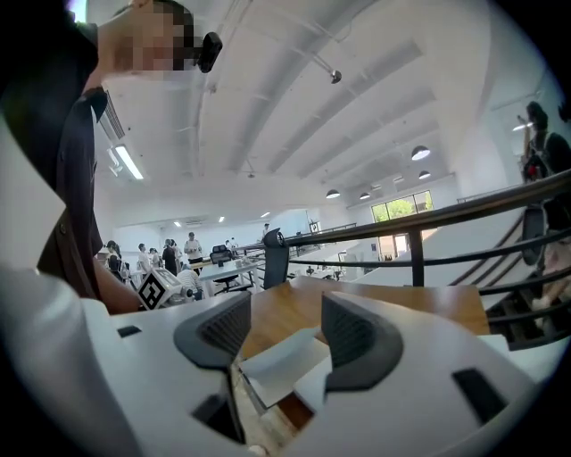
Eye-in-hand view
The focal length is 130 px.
Which is the more distant of pixel (403, 242) and pixel (215, 137)?
It would be pixel (403, 242).
Which is the more distant of pixel (194, 124) and pixel (342, 118)?
It would be pixel (342, 118).
Which is the more distant of pixel (326, 166) and pixel (334, 117)?
It would be pixel (326, 166).
Next, the distance between pixel (194, 124) and pixel (403, 242). Report lengths in feet.
Somewhere around 28.5 ft.
